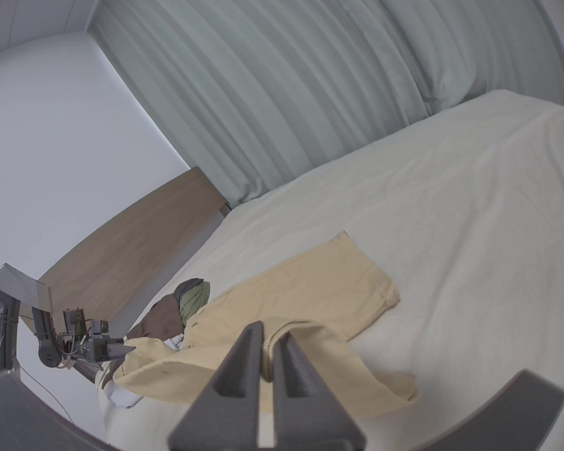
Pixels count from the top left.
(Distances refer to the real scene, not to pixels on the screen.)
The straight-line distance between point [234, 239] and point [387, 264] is 695 millimetres.
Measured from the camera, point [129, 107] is 1044 millimetres away.
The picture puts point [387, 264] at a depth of 294 millimetres.
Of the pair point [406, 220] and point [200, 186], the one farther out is point [200, 186].
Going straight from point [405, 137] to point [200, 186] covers 1347 millimetres.
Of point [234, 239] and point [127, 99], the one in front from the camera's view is point [234, 239].
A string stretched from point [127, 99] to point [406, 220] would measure 1932 millimetres.
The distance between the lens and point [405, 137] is 709 millimetres.
